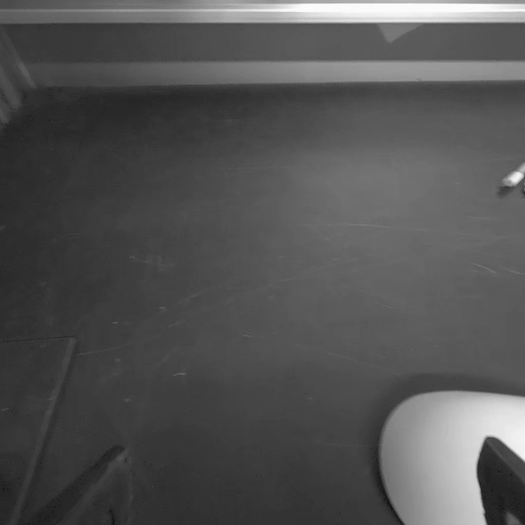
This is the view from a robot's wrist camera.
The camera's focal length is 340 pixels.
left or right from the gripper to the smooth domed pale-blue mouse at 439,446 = Right.
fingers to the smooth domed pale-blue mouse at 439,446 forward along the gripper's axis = 2.9 cm.
